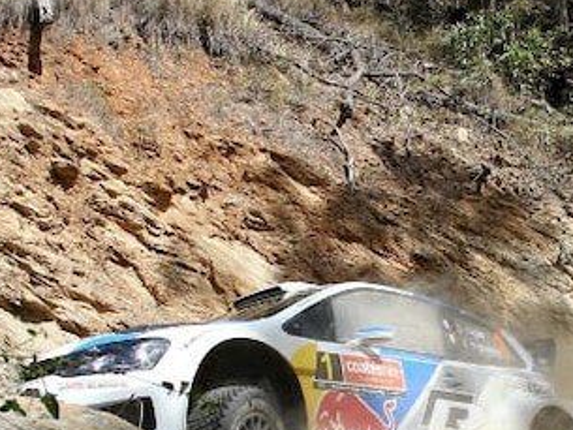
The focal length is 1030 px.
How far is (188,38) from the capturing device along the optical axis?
40.9 feet

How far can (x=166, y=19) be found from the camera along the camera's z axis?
1244 centimetres

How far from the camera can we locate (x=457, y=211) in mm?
12647

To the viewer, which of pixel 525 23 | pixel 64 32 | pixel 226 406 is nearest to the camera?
pixel 226 406

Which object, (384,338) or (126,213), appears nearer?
(384,338)

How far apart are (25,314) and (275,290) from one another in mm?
2177

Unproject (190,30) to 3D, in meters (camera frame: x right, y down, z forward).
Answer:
(-1.15, -2.23, 12.58)

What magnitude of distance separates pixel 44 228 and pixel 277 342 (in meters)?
3.64

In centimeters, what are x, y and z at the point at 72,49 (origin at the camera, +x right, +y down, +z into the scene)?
(-224, -174, 1099)

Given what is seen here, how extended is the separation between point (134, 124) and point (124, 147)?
425 millimetres

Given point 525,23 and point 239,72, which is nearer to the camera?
point 239,72

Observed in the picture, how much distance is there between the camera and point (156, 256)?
32.7 feet

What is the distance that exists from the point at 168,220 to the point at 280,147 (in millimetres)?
1918

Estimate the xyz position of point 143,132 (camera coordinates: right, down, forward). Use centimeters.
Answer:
(-147, -86, 1082)

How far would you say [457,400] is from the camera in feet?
24.6

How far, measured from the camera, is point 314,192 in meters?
11.6

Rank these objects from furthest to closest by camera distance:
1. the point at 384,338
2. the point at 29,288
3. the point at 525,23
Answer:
the point at 525,23
the point at 29,288
the point at 384,338

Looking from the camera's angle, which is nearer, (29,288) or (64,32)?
(29,288)

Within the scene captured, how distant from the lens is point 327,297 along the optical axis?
717 centimetres

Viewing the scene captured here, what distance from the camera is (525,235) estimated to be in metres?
12.8

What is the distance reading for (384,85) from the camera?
579 inches

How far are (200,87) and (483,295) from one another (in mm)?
4075

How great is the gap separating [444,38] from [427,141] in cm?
558
